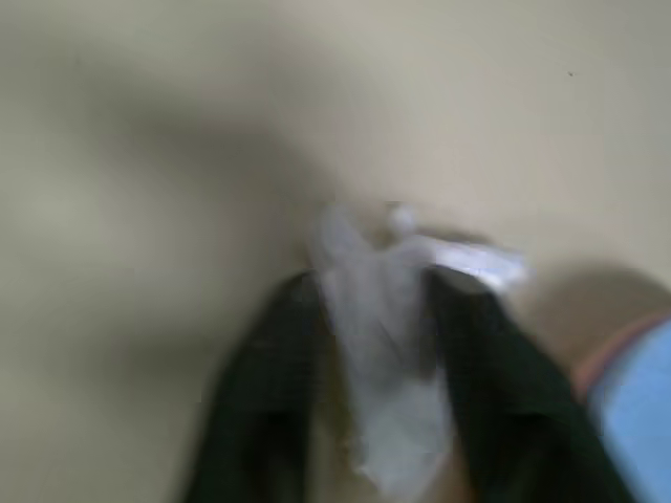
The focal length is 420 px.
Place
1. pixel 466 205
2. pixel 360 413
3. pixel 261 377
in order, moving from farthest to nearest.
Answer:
pixel 466 205
pixel 360 413
pixel 261 377

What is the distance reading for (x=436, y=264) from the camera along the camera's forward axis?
0.327 ft

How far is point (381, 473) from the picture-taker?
91 mm

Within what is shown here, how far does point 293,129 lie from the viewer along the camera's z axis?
11.1cm

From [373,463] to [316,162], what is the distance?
0.246ft

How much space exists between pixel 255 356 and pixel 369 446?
0.04 m

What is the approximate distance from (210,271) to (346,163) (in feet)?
0.16

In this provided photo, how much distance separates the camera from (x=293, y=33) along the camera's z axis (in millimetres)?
116

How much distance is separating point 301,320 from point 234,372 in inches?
0.61

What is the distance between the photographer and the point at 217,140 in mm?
103

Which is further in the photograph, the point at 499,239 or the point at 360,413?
the point at 499,239

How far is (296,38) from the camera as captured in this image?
0.12m

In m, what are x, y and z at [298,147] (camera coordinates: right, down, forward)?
(-0.009, -0.028, 0.111)

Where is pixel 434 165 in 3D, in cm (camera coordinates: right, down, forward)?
(3.2, -2.6, 12.8)

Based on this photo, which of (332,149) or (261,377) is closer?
(261,377)

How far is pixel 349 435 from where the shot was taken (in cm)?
9.4

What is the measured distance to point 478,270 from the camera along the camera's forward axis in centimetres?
10.9

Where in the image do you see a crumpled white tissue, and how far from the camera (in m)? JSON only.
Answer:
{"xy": [394, 314], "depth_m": 0.094}
